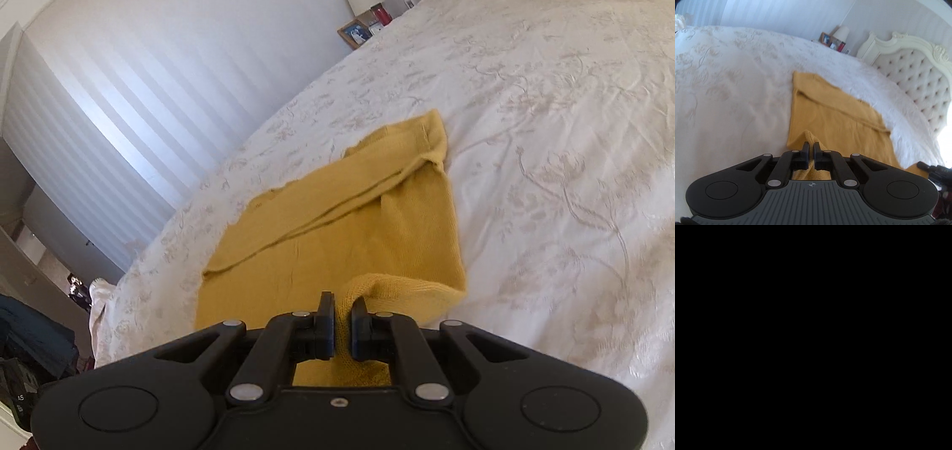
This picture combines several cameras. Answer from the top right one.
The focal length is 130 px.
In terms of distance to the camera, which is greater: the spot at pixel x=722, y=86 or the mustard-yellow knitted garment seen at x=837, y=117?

The mustard-yellow knitted garment seen at x=837, y=117.

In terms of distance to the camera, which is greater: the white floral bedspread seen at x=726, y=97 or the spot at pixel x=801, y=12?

The spot at pixel x=801, y=12.

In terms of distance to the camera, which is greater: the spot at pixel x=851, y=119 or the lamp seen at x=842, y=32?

The lamp seen at x=842, y=32.

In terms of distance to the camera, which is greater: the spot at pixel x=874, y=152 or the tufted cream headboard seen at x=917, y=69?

The tufted cream headboard seen at x=917, y=69.

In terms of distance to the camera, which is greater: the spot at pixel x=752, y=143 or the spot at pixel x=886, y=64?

The spot at pixel x=886, y=64.

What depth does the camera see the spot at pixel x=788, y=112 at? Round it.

0.29 meters.

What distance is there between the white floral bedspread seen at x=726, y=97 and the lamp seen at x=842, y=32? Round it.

1.86 meters.

